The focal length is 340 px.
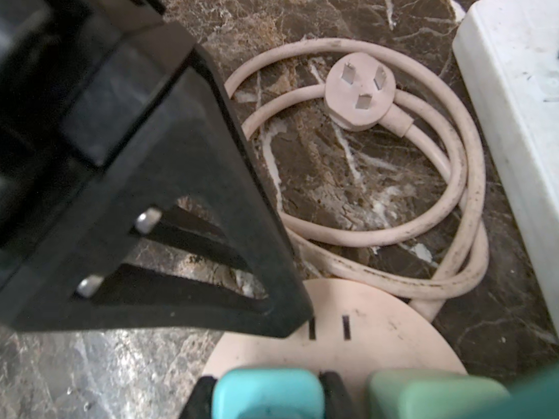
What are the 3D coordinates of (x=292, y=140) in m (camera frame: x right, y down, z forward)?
(0.007, -0.037, 0.192)

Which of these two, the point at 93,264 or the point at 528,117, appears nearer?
the point at 93,264

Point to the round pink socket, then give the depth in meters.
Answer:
(378,335), 0.126 meters

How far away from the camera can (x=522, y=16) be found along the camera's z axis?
18.1cm

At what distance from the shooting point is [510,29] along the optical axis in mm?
178

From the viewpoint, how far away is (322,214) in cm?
17.5

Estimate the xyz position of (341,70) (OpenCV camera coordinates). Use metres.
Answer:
(0.031, -0.067, 0.175)

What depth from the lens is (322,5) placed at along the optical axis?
0.758ft

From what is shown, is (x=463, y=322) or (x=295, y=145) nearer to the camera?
(x=463, y=322)

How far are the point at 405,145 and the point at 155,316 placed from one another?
153 mm

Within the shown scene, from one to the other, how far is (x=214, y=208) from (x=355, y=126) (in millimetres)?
128

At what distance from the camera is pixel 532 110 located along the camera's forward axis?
0.160 metres

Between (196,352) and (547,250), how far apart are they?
0.157 metres

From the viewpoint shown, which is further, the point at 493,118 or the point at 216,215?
the point at 493,118

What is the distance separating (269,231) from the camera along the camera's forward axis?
0.086 meters

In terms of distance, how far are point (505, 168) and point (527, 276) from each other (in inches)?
1.94

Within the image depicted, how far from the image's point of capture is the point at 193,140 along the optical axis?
0.204 ft

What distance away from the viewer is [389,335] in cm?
12.5
